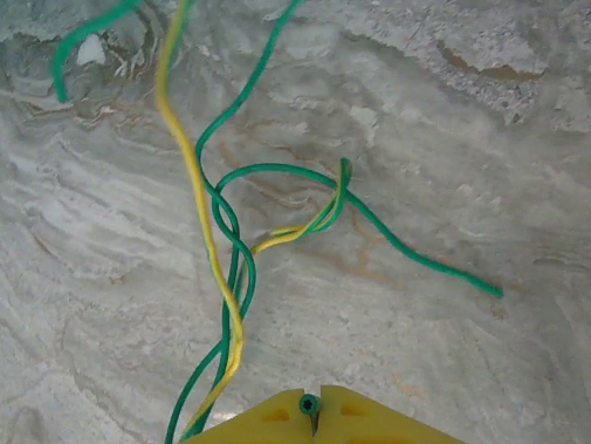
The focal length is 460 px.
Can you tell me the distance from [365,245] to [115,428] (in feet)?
0.533

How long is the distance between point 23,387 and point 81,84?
176mm

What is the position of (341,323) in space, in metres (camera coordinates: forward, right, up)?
(0.186, 0.019, -0.042)

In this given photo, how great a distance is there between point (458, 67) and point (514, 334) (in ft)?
0.332

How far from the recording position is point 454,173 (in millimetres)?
171

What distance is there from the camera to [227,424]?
0.075m

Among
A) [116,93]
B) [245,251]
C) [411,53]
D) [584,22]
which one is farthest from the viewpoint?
[116,93]

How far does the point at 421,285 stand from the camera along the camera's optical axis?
0.568ft

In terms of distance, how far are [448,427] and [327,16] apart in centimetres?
17.3

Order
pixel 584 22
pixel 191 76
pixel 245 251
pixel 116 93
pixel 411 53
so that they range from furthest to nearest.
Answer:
1. pixel 116 93
2. pixel 191 76
3. pixel 245 251
4. pixel 411 53
5. pixel 584 22

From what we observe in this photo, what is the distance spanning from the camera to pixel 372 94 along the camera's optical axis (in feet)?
0.614

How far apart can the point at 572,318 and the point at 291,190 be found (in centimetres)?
11.7

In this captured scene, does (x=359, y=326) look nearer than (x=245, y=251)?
Yes

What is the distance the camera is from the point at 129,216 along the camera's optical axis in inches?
9.37

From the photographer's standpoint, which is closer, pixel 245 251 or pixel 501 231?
pixel 501 231

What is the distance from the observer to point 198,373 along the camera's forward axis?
21.3cm

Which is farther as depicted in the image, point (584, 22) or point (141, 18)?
point (141, 18)

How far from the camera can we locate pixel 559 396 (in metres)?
0.151

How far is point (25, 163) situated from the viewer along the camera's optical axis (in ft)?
0.903

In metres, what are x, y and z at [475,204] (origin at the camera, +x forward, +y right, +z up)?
(0.167, 0.067, 0.006)

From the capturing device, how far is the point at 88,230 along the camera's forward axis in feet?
0.818

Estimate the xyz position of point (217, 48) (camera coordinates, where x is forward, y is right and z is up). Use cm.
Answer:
(22.2, -3.7, 8.2)

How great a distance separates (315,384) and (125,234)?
124 millimetres
